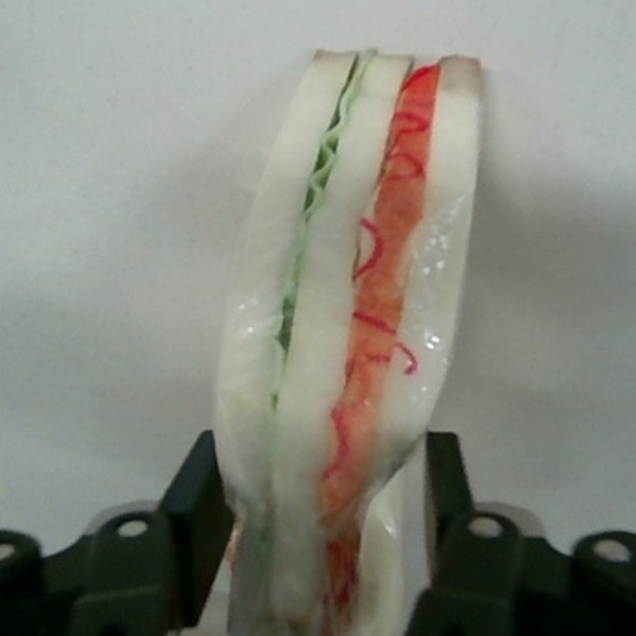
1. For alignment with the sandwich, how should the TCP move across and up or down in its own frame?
right by 0.004 m / up by 0.033 m
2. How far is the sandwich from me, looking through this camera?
0.138 m
